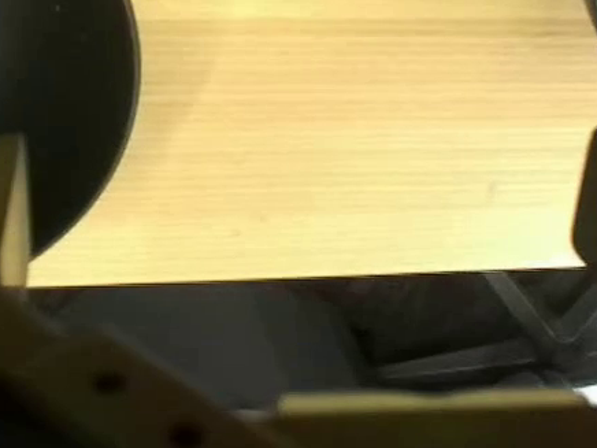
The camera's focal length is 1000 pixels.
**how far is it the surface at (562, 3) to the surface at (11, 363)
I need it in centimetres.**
Roughly 27.9 cm in a straight line.

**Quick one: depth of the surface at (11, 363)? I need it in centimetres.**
Approximately 9.3 cm.

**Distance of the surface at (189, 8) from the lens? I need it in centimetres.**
31.9 cm or so.

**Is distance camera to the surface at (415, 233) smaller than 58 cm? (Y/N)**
Y

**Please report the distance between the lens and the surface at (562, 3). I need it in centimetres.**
Approximately 33.4 cm.

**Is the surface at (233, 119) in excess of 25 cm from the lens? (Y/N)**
Y

